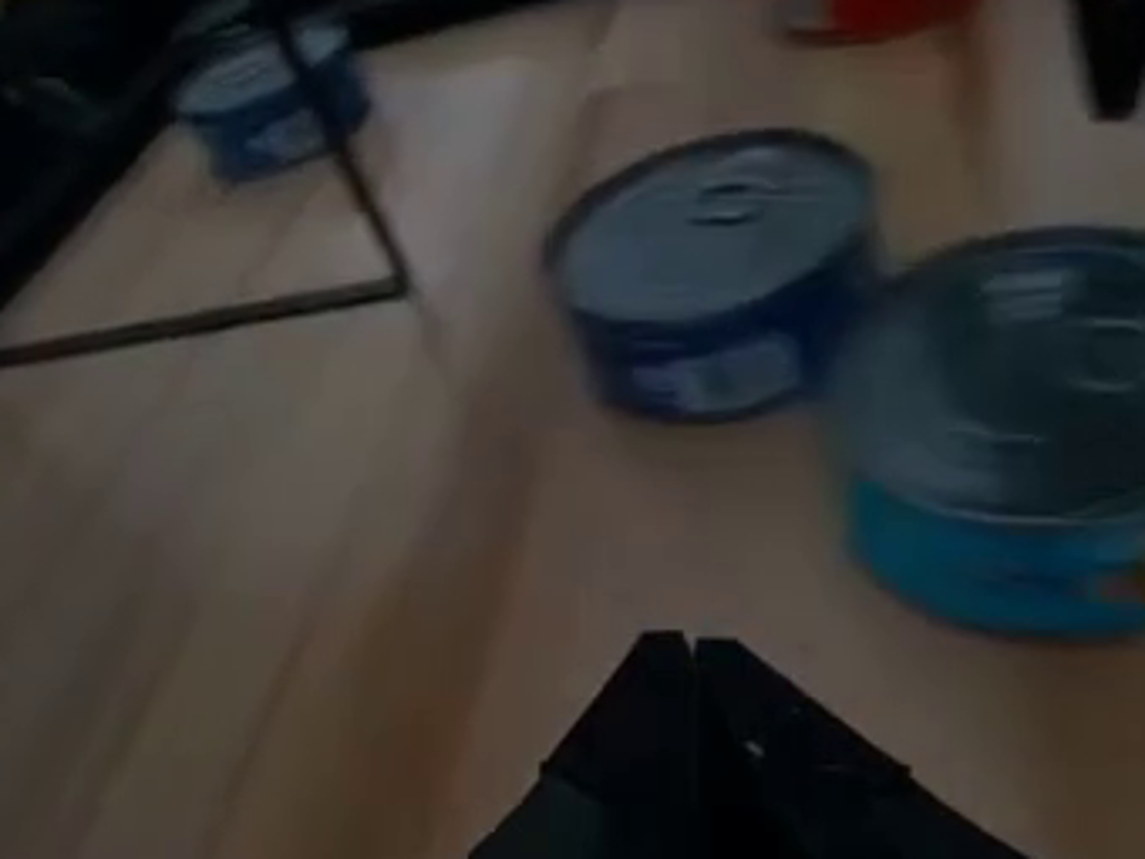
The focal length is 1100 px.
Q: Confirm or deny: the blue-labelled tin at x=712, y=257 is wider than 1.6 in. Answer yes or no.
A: Yes
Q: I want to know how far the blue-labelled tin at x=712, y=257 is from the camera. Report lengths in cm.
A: ~26.2 cm
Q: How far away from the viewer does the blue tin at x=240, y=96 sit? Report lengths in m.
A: ~0.447 m
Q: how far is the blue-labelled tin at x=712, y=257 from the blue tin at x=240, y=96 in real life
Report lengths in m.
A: ~0.279 m
